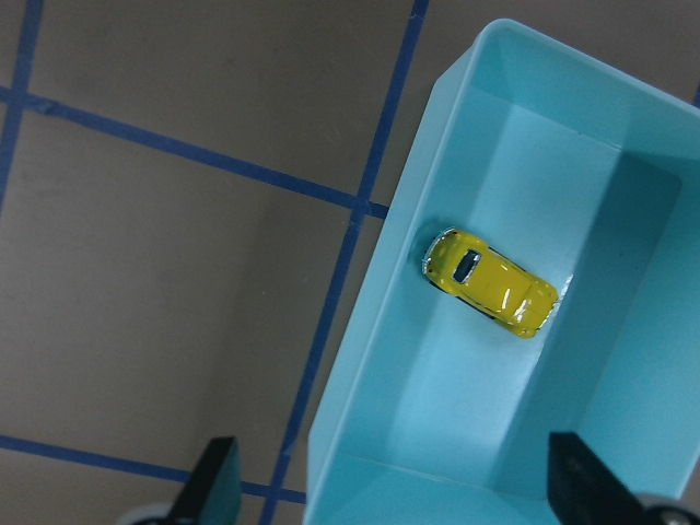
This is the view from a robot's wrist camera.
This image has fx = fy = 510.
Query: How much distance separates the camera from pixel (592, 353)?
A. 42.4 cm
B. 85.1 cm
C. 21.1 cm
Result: A.
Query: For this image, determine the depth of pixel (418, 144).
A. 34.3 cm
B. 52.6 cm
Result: A.
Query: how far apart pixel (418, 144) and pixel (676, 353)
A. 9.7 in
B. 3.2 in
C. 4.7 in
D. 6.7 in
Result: A.
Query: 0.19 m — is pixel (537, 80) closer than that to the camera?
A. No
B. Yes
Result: A.
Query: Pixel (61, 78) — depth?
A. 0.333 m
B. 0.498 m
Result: A.
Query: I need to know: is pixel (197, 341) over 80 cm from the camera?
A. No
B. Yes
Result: A.
